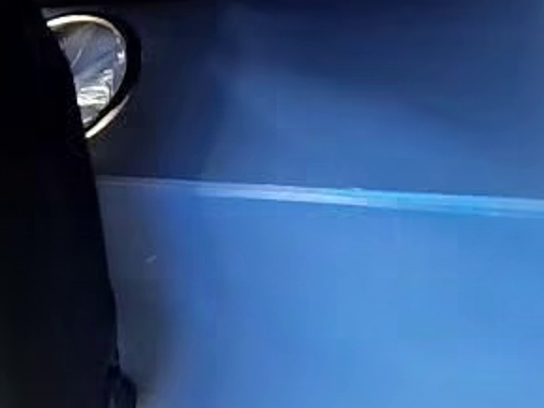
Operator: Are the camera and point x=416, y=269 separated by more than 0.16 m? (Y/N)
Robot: N
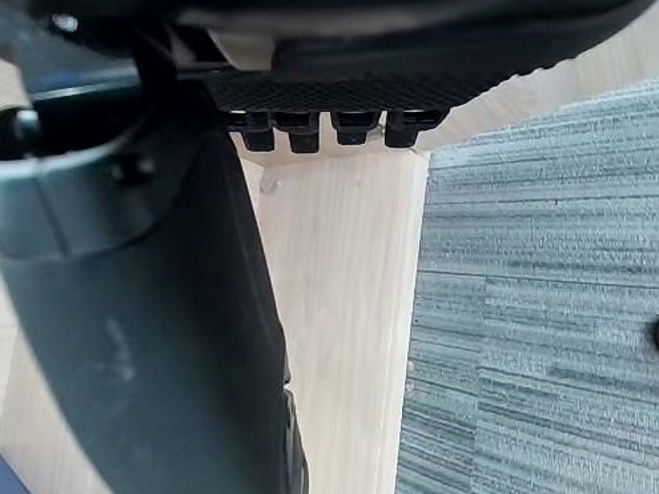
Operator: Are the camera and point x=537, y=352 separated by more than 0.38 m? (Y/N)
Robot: Y
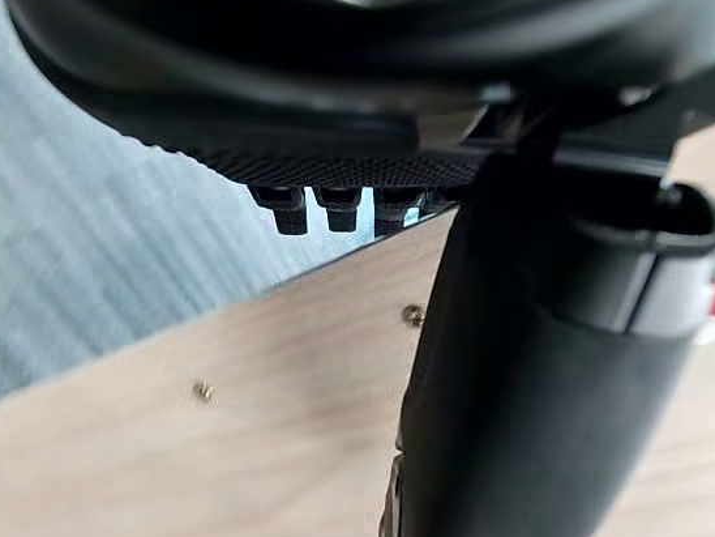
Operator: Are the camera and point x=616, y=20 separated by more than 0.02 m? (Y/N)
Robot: Y
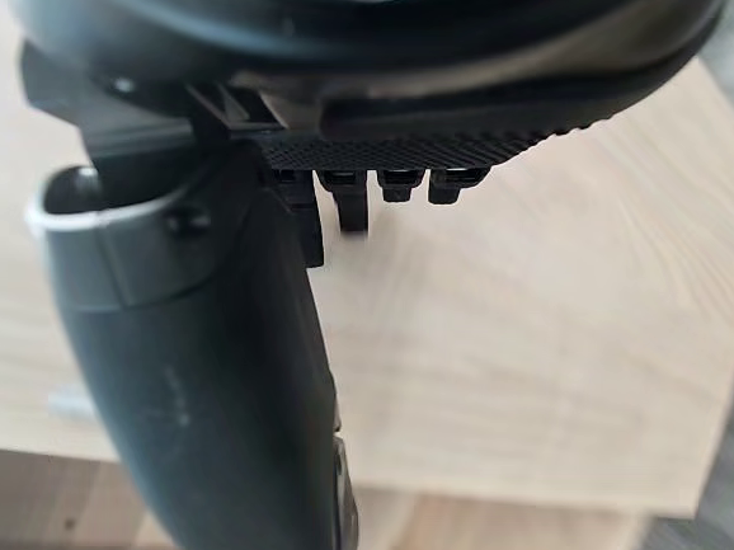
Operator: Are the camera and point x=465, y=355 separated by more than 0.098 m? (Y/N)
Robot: Y
